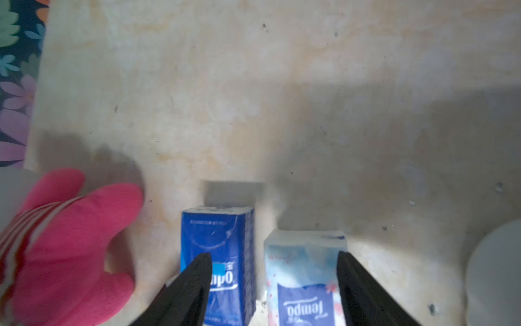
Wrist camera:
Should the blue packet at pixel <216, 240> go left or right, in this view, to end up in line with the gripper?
right
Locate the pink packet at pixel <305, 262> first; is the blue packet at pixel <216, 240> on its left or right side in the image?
left
